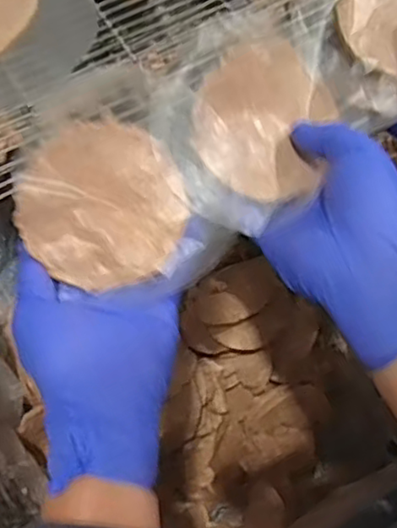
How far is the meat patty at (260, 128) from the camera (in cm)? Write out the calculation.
Edges: (267, 36), (266, 203)
True size: about 9.4 cm
Size in pixels = sqrt((267 - 266)^2 + (203 - 36)^2) = 167 px
Focal length: about 650 px
Depth = focal length * true size / size in pixels = 650 * 9.4 / 167 = 36.6 cm
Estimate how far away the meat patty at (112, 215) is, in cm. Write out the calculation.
Edges: (14, 206), (189, 206)
True size: about 9.4 cm
Size in pixels = 189 - 14 = 175 px
Depth = focal length * true size / size in pixels = 650 * 9.4 / 175 = 34.9 cm
